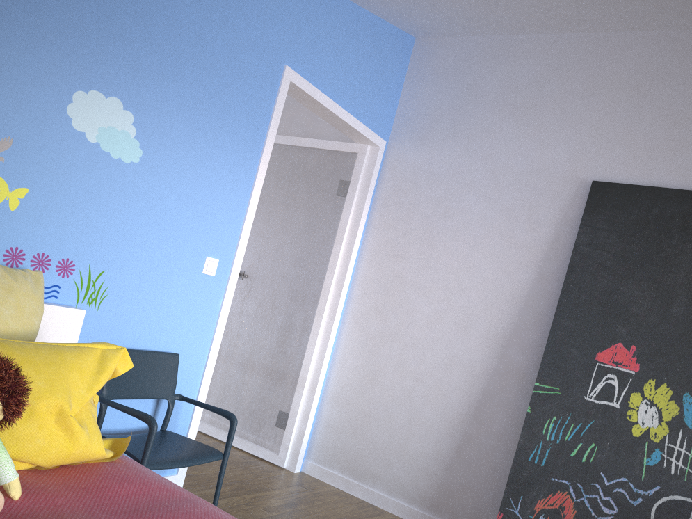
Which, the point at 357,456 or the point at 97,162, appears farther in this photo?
the point at 357,456

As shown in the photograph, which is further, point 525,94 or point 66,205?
point 525,94

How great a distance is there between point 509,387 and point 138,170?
211 centimetres

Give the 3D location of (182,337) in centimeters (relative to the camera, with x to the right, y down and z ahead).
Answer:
(-75, 36, 280)

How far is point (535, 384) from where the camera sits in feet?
9.90

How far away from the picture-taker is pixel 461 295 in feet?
11.4

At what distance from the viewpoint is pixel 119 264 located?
8.09ft

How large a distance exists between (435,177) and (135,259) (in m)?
1.89

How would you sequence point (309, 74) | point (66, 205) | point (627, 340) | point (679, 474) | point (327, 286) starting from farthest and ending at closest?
point (327, 286)
point (309, 74)
point (627, 340)
point (679, 474)
point (66, 205)

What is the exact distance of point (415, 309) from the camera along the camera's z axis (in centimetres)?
360

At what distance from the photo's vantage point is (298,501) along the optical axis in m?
3.21

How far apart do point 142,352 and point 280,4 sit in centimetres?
172

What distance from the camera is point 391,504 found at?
3420mm

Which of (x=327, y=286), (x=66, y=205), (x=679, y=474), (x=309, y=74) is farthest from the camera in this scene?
(x=327, y=286)

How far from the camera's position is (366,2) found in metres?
3.38

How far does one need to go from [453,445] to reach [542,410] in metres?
0.58

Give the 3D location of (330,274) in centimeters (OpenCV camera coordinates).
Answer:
(-9, 9, 382)

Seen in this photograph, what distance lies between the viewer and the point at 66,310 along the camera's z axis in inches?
87.1

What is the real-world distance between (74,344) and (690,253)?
2.63 m

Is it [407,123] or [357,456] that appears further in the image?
[407,123]

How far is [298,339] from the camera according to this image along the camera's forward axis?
12.7 ft

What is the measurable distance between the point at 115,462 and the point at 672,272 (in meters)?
2.51

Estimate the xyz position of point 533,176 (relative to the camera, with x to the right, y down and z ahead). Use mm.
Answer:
(1024, -451, 3390)
